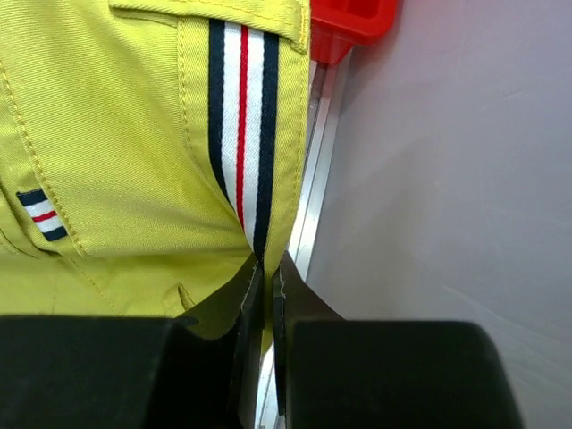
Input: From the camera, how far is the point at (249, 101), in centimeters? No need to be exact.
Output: It's 9 centimeters away.
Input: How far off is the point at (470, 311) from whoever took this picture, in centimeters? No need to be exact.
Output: Estimated at 14 centimeters.
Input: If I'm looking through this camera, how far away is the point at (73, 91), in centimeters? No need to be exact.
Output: Roughly 10 centimeters.
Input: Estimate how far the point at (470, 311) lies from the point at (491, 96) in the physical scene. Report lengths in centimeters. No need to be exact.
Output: The distance is about 9 centimeters.
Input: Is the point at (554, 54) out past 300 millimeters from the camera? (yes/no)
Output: no
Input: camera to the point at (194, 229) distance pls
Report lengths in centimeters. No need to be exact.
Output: The camera is 13 centimeters from the point at (194, 229).
